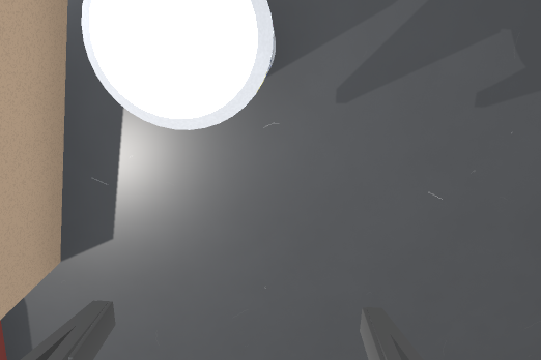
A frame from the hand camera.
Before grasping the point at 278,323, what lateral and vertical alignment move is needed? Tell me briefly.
Translate 11 millimeters to the right and 127 millimeters down.
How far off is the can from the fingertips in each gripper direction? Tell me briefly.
Estimate: 15 millimeters to the left, 74 millimeters up and 14 millimeters forward.
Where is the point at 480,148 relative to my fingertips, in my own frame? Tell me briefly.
148 millimeters to the right, 17 millimeters up and 151 millimeters forward.
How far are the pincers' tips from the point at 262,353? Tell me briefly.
Around 221 millimeters, I'd say.
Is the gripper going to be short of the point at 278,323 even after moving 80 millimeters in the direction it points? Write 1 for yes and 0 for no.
1
